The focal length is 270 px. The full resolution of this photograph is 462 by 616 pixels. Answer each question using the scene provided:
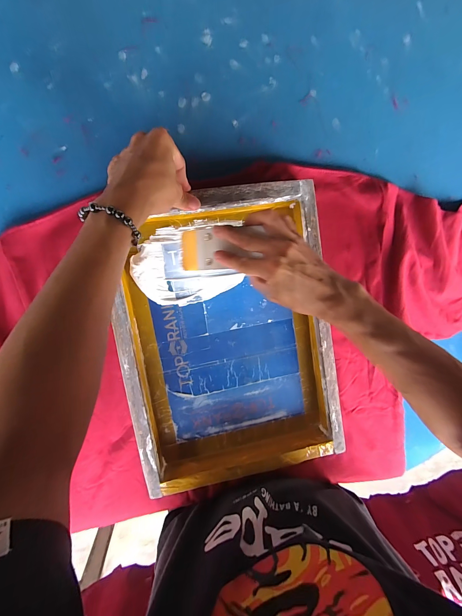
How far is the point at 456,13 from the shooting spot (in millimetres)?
407

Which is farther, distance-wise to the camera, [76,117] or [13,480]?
[76,117]

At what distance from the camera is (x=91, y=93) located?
0.348 metres

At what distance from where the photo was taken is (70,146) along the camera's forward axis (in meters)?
0.349

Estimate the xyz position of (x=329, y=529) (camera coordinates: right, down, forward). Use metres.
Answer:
(0.119, 0.266, 0.319)

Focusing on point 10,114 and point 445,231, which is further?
point 445,231

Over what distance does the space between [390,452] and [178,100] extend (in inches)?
25.28

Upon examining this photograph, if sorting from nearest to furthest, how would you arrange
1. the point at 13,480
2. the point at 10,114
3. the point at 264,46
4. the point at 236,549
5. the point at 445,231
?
1. the point at 13,480
2. the point at 236,549
3. the point at 10,114
4. the point at 264,46
5. the point at 445,231

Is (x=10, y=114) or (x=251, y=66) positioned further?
(x=251, y=66)

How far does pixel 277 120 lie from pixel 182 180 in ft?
0.604

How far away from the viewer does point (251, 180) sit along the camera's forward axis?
1.264 ft

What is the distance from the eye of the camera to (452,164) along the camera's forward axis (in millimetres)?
439

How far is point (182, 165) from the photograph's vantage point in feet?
1.015

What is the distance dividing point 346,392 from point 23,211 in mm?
542

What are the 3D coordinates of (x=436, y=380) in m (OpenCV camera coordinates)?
(0.208, 0.073, 0.269)

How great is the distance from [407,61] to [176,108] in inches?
14.12

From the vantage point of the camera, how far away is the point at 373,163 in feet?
1.357

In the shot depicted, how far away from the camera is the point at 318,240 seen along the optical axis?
0.374 m

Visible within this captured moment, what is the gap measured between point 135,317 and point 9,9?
407 mm

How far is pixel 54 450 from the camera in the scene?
18.5 centimetres

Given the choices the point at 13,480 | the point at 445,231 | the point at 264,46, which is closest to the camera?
the point at 13,480

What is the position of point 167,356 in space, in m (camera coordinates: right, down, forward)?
(-0.093, 0.072, 0.390)

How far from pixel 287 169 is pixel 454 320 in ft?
1.217
